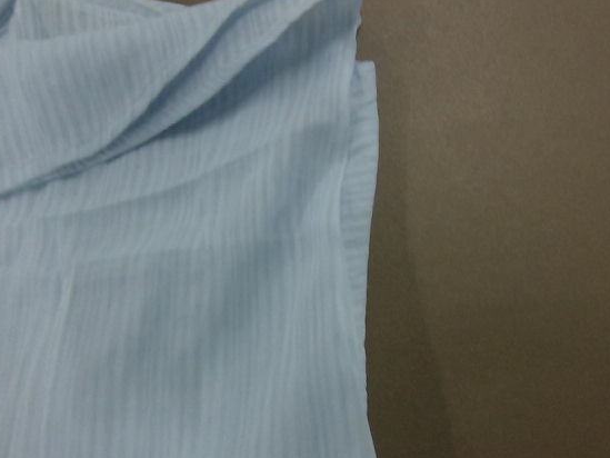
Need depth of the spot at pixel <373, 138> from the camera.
Maybe 209 mm.

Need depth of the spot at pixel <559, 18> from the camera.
Maybe 221 mm.

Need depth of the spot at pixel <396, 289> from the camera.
Maybe 204 mm.

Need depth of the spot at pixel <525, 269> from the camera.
Maybe 199 mm.

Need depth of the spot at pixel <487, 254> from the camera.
Maybe 202 mm.

